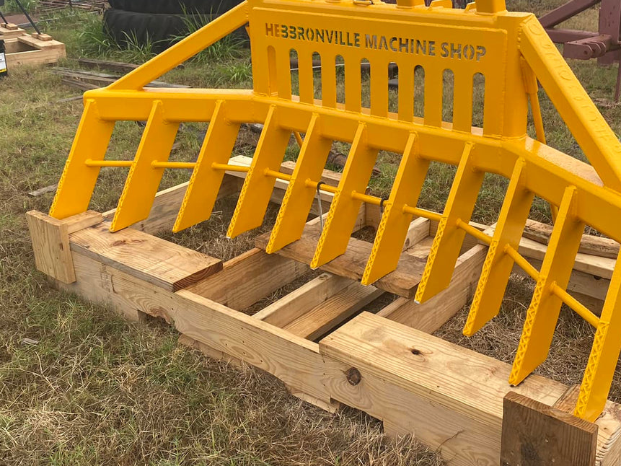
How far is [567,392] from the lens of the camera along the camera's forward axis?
2162 millimetres

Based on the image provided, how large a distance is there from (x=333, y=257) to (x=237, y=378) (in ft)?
2.15

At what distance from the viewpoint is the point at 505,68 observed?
8.01ft

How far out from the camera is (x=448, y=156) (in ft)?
8.96

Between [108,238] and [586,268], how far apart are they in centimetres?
224

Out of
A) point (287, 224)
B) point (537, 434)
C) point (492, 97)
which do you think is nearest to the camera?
point (537, 434)

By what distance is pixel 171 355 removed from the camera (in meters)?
3.04

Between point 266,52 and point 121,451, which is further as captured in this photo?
point 266,52

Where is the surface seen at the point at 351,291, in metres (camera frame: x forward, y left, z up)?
(3.34, -0.19, -0.27)

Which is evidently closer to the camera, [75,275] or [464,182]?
[464,182]

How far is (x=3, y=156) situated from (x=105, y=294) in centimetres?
265

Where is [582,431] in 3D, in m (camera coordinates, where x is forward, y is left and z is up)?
(1.92, -0.73, -0.53)

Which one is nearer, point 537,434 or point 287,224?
point 537,434

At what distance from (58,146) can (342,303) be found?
3.45 m

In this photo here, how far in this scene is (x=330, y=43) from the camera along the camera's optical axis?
2996 millimetres

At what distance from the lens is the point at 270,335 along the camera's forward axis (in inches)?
109

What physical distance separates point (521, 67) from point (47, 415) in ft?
6.99

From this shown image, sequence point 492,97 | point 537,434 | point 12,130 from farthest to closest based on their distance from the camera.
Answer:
1. point 12,130
2. point 492,97
3. point 537,434

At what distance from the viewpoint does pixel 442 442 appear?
2360mm

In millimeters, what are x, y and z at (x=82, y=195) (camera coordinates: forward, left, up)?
(3750, 1155, 198)

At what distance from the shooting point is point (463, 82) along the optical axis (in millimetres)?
2567

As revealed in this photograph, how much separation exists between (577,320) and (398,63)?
1.48 meters

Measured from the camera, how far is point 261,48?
3.28 m
